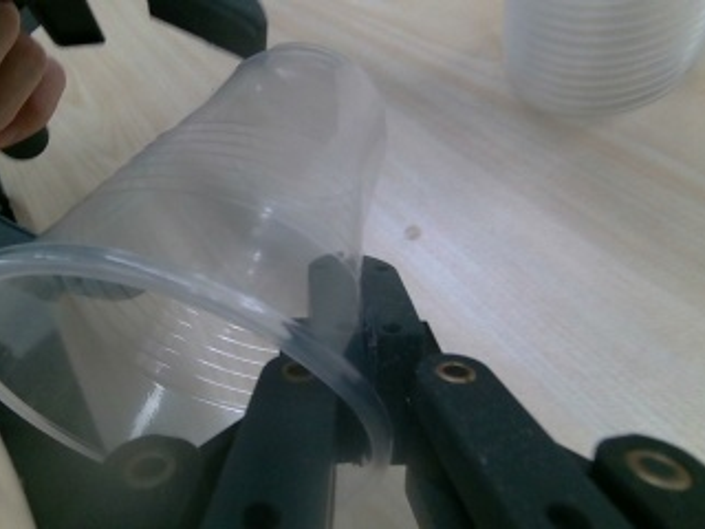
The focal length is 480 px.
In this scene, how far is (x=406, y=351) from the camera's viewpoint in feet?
0.264

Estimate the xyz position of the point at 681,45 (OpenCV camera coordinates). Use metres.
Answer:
(0.112, -0.075, 0.174)

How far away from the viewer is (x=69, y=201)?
0.262m

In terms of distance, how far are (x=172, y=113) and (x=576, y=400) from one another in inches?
9.63

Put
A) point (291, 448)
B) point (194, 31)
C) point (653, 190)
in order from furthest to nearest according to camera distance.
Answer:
point (653, 190) → point (194, 31) → point (291, 448)

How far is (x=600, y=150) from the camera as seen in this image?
0.187 metres

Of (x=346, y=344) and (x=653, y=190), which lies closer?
(x=346, y=344)

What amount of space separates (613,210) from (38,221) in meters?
0.286

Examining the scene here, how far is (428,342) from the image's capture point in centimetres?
8.6

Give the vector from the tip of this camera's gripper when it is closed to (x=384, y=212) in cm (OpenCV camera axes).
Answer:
(1.5, -2.8, 8.7)

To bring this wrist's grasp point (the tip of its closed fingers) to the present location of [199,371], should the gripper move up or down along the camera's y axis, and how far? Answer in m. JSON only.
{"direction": "down", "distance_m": 0.028}

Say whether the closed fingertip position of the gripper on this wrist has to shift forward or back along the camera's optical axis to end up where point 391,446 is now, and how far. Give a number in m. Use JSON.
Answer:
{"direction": "back", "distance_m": 0.033}

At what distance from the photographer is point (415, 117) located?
21.8 cm

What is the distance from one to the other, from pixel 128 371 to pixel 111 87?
0.788ft

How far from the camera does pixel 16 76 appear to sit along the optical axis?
0.507 feet

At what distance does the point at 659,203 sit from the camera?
17.2 centimetres

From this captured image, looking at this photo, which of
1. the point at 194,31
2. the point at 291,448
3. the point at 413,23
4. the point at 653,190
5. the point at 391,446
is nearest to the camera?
the point at 291,448

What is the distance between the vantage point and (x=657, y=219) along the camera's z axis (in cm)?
17.0

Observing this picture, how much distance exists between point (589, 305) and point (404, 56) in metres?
0.146

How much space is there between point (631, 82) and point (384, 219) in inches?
3.92

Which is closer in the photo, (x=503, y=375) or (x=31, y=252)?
(x=31, y=252)

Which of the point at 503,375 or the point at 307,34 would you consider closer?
the point at 503,375

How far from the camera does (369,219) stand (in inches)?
7.90

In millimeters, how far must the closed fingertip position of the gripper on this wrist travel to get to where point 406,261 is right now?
79

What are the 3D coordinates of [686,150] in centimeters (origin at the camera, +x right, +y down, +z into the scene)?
(11.6, -4.0, 17.8)

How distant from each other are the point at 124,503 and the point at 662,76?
0.690 ft

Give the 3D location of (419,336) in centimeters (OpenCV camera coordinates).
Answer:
(1.1, 1.2, 8.1)
